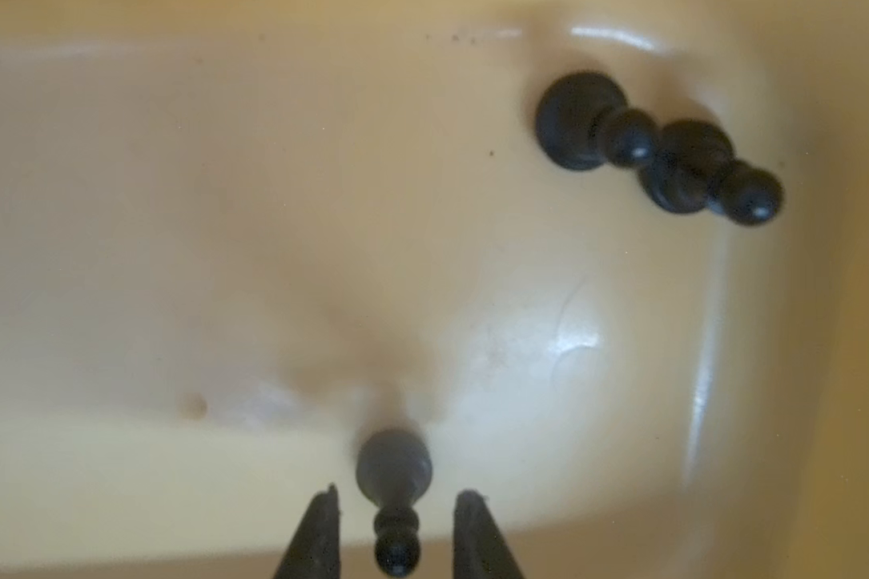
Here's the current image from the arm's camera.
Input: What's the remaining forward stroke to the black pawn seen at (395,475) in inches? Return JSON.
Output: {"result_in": 0.5}
